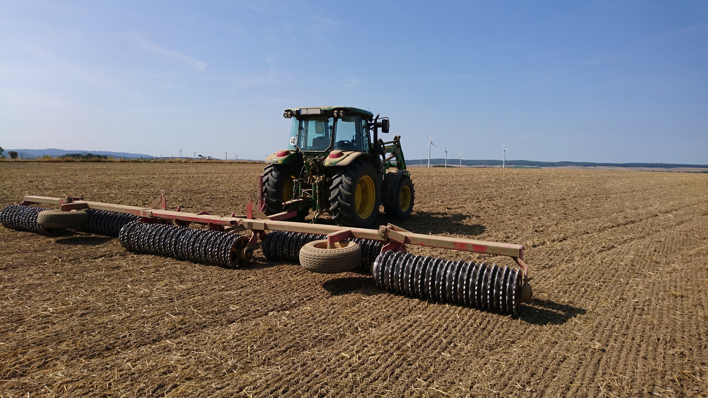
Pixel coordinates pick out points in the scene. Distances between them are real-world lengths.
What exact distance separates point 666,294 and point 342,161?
427 cm

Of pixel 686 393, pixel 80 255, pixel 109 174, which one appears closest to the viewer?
pixel 686 393

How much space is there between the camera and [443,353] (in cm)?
304

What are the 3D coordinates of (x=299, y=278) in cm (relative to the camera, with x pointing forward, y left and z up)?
(480, 62, -91)

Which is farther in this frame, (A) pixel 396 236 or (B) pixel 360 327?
(A) pixel 396 236

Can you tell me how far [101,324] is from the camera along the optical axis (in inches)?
134

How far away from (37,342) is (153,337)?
807mm

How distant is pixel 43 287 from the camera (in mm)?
4268

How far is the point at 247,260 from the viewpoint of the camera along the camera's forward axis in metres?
5.21

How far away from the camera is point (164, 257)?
554 centimetres

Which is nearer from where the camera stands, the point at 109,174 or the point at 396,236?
the point at 396,236

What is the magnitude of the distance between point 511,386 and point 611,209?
10.2m

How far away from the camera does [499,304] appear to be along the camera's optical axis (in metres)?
3.74

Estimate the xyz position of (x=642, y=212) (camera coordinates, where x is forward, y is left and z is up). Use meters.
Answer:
(10.55, -7.29, -0.34)

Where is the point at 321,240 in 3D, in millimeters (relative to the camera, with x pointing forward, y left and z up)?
(4707, 370, -468)

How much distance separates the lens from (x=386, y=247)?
464cm

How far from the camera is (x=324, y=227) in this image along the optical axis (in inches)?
193

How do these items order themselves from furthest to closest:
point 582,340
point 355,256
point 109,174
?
point 109,174 > point 355,256 > point 582,340

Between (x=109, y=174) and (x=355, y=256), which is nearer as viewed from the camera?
(x=355, y=256)

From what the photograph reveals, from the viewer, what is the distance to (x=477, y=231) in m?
7.52

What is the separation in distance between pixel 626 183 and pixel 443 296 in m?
21.3

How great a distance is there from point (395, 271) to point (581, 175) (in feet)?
88.9

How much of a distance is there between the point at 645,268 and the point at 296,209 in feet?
16.5
